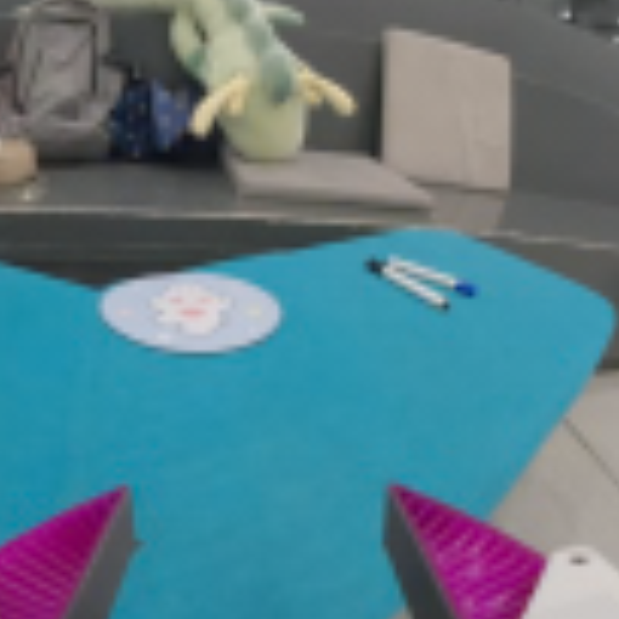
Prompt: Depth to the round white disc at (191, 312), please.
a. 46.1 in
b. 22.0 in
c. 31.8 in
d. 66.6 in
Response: b

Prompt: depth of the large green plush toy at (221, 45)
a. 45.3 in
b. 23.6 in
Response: a

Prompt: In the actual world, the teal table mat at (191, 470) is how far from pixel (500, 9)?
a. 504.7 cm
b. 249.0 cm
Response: b

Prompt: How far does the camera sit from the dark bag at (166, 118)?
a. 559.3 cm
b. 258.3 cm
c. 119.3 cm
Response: c

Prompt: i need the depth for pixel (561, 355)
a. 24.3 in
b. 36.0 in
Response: a

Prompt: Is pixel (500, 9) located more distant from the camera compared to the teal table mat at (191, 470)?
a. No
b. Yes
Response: b

